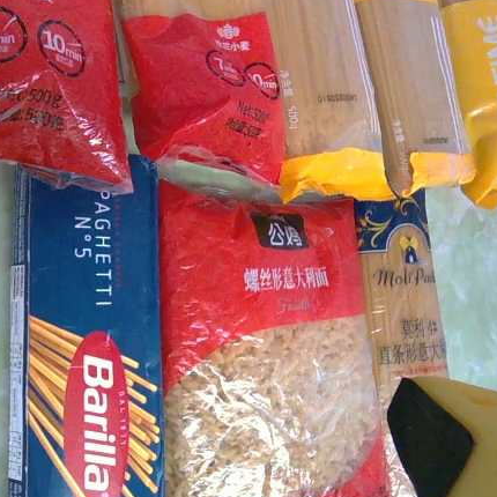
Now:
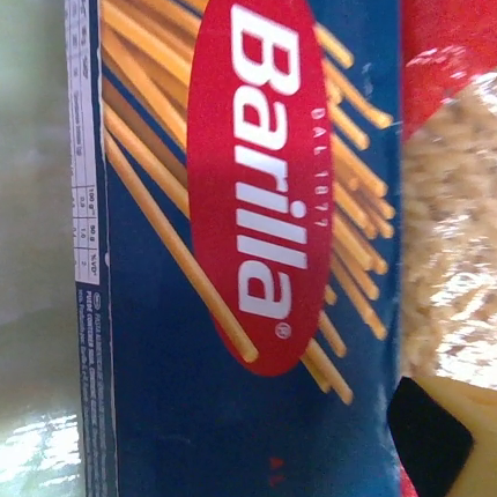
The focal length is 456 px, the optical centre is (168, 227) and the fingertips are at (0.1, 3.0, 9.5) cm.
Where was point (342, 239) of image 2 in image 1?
[133, 448]
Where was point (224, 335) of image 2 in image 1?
out of view
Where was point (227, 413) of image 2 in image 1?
out of view
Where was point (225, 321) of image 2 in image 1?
[78, 494]
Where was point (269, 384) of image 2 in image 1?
out of view
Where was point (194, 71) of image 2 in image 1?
[67, 384]
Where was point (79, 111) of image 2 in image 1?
[15, 397]
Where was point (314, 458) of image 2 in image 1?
out of view
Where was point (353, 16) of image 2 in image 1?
[138, 347]
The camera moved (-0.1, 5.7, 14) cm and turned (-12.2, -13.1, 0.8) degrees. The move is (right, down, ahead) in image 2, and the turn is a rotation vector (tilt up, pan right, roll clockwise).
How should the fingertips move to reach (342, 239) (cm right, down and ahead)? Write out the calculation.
In image 1: (133, 448)
Lens distortion: small
Corrected for the turn = (133, 448) rotated by (12.2, 13.1, -0.8) degrees = (239, 339)
Shift in x = 239 − 342 = -103 px
Pixels from centre = 239 − 168 = 71 px
Depth = (focal length × move right − pixels from centre × move ahead) / shift = (456 × (-0.1) − 71 × 14) / (-103) = (-45.6 − 994) / (-103) = -1039.6 / (-103) = 10.1 cm
Right of the camera = (x − centre x) × depth / focal length = (342 − 168) × 10.1 / 456 = 3.9 cm
Down from the camera = (y − centre y) × depth / focal length = (239 − 227) × 10.1 / 456 = 0.3 cm
From the fingertips = (right, down, depth) − fingertips = (3.9, 0.3, 10.1) − (0.1, 3.0, 9.5) = (3.8, -2.7, 0.6) cm
Between the fingers? no
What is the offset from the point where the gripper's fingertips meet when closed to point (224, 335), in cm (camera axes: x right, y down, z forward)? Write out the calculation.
In image 1: out of view, so can't triangulate
Depth by eye ≈ 9.0 cm
Right of the camera = (x − centre x) × depth / focal length = (224 − 168) × 9.0 / 456 = 1.1 cm
Down from the camera = (y − centre y) × depth / focal length = (335 − 227) × 9.0 / 456 = 2.1 cm
From the fingertips = (right, down, depth) − fingertips = (1.1, 2.1, 9.0) − (0.1, 3.0, 9.5) = (1.0, -0.9, -0.5) cm
Between the fingers? yes
